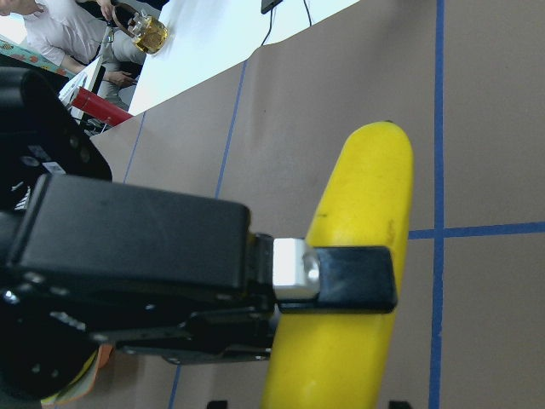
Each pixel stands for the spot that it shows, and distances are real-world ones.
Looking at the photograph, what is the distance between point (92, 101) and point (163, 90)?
0.756 feet

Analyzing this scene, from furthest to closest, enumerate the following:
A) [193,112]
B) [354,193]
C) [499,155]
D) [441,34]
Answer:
[193,112] > [441,34] > [499,155] > [354,193]

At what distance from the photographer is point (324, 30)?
0.672m

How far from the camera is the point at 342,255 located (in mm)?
126

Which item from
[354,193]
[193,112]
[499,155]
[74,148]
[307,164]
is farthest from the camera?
[193,112]

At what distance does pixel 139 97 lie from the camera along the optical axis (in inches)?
56.42

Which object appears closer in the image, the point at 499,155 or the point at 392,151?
the point at 392,151

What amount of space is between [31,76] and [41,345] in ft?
0.326

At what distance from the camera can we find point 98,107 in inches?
47.16

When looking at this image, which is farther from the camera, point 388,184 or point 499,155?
point 499,155

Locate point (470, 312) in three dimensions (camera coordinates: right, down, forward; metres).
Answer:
(0.188, 0.104, 0.373)

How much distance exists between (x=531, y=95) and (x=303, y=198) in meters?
0.297

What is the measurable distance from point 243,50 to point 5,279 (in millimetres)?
1028

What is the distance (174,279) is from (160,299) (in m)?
0.020

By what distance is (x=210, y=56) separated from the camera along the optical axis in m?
1.165

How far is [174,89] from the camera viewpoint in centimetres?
125.3

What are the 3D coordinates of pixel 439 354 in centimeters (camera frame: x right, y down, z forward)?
(16.1, 14.5, 37.8)

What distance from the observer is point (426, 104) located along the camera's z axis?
1.592 ft

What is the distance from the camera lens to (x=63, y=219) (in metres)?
0.106

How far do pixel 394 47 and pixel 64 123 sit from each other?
49.9cm

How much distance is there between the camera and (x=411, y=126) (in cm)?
48.8

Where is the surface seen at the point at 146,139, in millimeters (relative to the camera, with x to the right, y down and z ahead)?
(-327, -165, 1013)

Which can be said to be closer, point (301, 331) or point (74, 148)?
point (301, 331)
